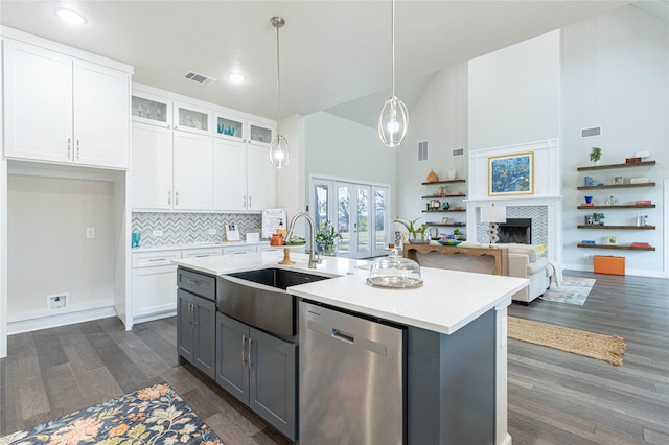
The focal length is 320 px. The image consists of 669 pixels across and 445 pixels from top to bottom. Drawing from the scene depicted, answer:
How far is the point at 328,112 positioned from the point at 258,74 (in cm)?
432

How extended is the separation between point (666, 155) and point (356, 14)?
712 centimetres

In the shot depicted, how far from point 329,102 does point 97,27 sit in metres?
2.73

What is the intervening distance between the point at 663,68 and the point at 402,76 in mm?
6291

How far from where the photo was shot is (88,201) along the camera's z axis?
3.82 m

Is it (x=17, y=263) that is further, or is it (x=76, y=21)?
(x=17, y=263)

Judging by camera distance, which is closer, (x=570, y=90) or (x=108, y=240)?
(x=108, y=240)

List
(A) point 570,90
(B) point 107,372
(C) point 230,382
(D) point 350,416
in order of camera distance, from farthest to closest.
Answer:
(A) point 570,90 → (B) point 107,372 → (C) point 230,382 → (D) point 350,416

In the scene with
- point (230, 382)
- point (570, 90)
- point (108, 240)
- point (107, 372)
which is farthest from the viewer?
point (570, 90)

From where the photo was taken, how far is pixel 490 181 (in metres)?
7.85

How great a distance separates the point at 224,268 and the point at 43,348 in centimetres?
221

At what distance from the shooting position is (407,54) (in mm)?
3221

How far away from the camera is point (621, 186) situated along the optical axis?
6.35 metres

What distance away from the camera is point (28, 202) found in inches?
135

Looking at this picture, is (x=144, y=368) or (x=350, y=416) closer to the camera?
(x=350, y=416)

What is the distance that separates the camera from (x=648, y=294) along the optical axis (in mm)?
4824

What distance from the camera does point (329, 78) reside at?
3809 mm

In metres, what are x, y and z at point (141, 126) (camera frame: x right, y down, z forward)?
(-2.33, -1.16, 3.83)

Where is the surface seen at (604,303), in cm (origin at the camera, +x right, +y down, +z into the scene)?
(369, 111, 433)

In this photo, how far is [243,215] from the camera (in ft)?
16.9

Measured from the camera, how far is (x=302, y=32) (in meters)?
2.84

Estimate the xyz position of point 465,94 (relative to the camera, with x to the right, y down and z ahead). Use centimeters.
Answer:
(361, -353, 873)

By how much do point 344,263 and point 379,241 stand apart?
7.19 metres
